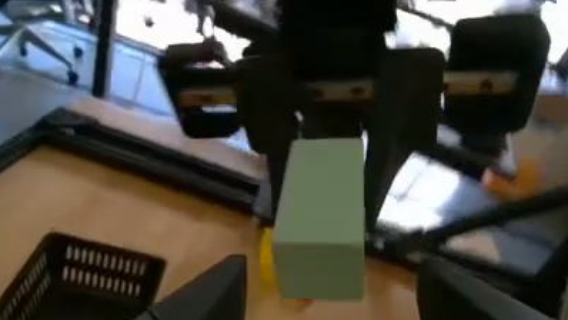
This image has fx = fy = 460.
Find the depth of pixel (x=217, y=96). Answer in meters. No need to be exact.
Roughly 0.26 m.
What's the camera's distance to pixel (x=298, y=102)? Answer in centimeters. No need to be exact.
About 24 cm from the camera.
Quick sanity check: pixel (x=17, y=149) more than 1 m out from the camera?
No.
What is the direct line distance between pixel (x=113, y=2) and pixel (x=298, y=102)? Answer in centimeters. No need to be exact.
Straight line: 218 cm.
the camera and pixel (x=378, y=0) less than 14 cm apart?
No.
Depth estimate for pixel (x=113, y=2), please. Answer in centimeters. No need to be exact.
About 216 cm from the camera.
